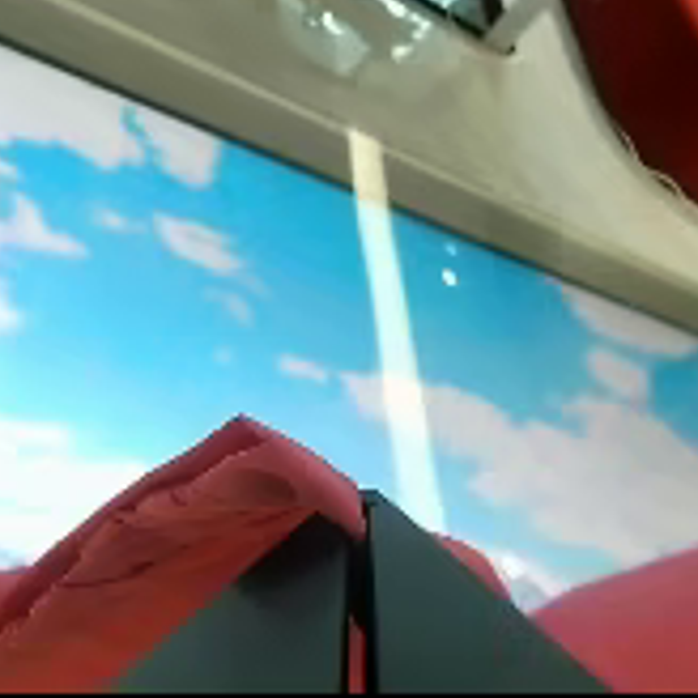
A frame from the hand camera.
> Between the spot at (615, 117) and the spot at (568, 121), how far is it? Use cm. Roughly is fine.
Approximately 12 cm.
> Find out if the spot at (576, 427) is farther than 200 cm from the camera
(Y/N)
N.
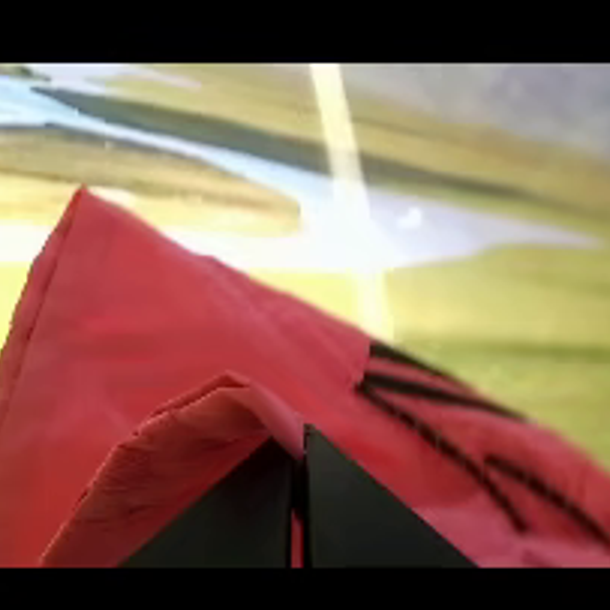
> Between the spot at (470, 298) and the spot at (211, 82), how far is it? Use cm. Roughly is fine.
Approximately 21 cm.
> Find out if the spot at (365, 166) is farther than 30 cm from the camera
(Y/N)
Y.
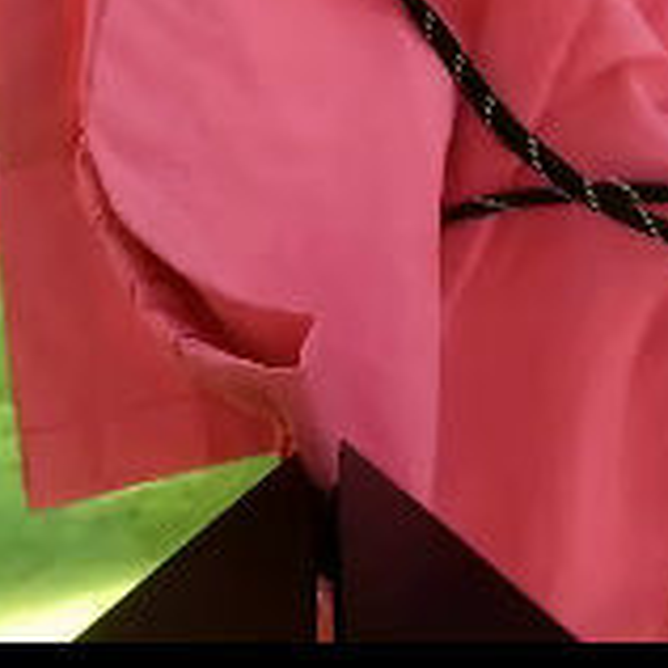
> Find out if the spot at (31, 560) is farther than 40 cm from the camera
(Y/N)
N.
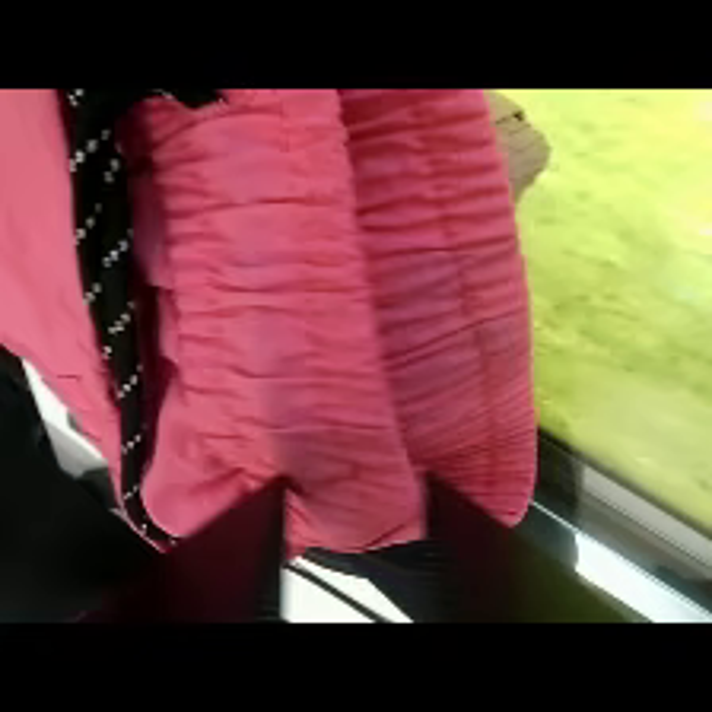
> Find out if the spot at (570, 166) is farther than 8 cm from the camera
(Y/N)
Y.
